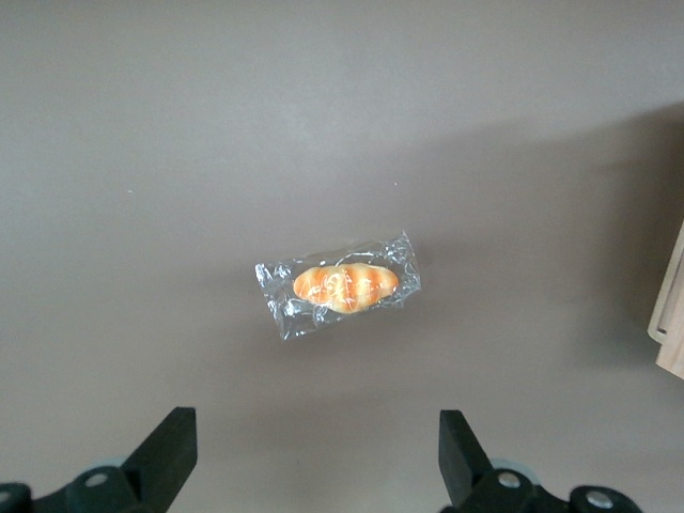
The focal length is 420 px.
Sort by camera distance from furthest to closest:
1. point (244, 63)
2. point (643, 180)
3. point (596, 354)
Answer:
point (596, 354) → point (643, 180) → point (244, 63)

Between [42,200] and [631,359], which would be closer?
[42,200]

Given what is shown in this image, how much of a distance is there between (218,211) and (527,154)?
399 millimetres

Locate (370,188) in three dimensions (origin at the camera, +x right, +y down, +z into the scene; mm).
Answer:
(32, -93, 525)

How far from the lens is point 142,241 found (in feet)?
1.718

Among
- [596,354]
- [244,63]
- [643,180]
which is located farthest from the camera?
[596,354]

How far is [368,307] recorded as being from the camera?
54.3 cm

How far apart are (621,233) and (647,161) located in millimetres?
96

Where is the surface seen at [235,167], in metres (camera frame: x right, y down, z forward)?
(-0.135, -0.117, 0.512)

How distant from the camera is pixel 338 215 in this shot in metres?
0.530

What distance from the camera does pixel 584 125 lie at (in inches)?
20.58

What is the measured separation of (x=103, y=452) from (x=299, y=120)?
0.527 m

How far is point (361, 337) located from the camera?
561 mm

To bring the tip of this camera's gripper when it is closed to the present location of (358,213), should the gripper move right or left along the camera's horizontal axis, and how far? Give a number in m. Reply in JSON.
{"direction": "right", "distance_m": 0.029}

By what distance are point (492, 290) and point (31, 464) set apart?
0.678m

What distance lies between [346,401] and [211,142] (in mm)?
385

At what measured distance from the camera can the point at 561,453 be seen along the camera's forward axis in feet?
2.005

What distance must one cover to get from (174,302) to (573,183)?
1.781 feet

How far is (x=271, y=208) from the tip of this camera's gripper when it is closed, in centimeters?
38.8

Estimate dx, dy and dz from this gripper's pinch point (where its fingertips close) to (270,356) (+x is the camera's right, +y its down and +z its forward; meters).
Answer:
(-0.088, 0.075, 0.396)

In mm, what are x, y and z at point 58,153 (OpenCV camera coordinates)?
(-347, -132, 499)

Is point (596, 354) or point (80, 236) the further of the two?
point (596, 354)

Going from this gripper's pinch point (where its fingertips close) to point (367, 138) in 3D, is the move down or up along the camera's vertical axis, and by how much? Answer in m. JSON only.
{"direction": "up", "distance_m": 0.206}

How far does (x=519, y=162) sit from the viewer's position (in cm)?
52.8

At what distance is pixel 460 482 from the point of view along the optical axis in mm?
123

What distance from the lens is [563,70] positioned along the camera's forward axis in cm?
50.8

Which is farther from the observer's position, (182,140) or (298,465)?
(298,465)
